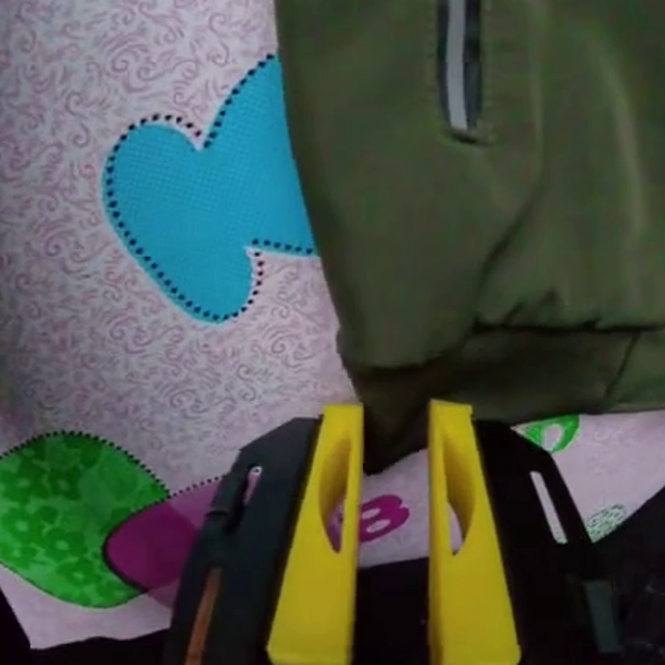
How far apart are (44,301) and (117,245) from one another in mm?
32

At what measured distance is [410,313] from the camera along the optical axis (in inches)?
4.53

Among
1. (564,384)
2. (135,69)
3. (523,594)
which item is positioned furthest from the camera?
(564,384)

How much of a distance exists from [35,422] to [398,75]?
166 millimetres

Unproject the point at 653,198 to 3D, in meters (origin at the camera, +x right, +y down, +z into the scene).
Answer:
(0.117, -0.057, 0.130)

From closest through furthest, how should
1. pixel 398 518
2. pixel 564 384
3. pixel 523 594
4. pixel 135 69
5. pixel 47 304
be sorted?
pixel 523 594, pixel 135 69, pixel 47 304, pixel 564 384, pixel 398 518

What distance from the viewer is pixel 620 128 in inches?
4.64

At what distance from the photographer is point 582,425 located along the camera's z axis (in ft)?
0.693

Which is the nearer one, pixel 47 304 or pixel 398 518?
pixel 47 304

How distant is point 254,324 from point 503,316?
0.267ft

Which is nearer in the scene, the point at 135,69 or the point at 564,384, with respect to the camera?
the point at 135,69

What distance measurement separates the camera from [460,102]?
10.3 cm

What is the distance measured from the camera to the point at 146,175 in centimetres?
11.7

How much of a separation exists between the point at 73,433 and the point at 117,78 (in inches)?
4.85

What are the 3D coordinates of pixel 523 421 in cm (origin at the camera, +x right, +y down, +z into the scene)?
(8.7, 3.9, 18.0)

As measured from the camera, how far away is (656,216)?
133 millimetres

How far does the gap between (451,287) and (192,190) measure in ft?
0.261

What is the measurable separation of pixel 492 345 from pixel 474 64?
90mm

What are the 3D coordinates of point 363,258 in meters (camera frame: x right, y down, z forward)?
(0.008, -0.019, 0.110)

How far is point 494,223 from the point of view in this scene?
0.113m

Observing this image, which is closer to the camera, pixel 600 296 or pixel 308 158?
pixel 308 158

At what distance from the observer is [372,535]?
0.698 feet

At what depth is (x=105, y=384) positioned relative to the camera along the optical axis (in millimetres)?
142
